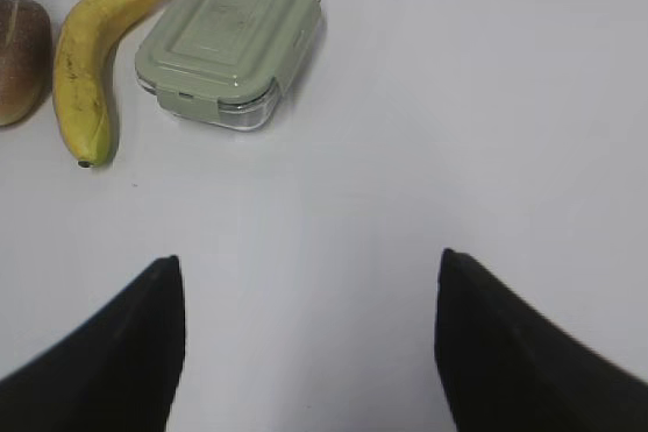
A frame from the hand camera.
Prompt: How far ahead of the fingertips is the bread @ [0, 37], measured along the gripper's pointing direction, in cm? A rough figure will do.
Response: I'd say 33 centimetres.

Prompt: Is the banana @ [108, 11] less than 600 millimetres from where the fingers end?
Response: yes

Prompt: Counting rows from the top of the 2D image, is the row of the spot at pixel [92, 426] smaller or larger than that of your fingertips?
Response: The row number is larger for the spot at pixel [92, 426].

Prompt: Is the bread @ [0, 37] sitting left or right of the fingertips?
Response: Going by the photo, left.

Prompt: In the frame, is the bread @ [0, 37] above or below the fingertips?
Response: The bread @ [0, 37] appears above the fingertips in the frame.

